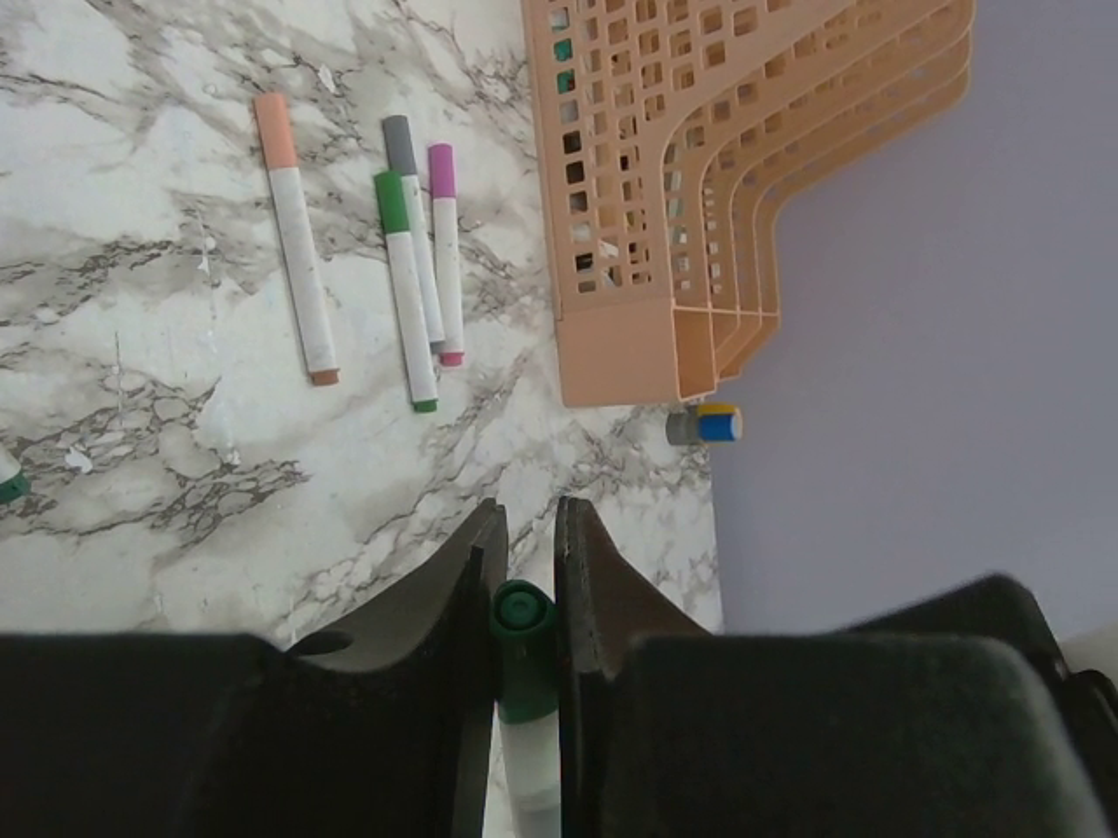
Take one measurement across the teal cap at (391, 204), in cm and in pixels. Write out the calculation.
Actual size ~ 3.1 cm
Edges: (386, 171), (396, 233)
Size in pixels = sqrt((396 - 386)**2 + (233 - 171)**2) = 63 px
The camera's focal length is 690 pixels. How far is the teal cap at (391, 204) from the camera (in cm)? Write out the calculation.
Distance from the camera = focal length * actual size / size in pixels = 690 * 3.1 / 63 = 34.0 cm
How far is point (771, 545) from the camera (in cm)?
78.7
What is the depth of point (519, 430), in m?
0.45
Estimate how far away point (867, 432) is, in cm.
72.0
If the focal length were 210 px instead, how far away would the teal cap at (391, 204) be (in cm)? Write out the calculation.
Distance from the camera = focal length * actual size / size in pixels = 210 * 3.1 / 63 = 10.3 cm
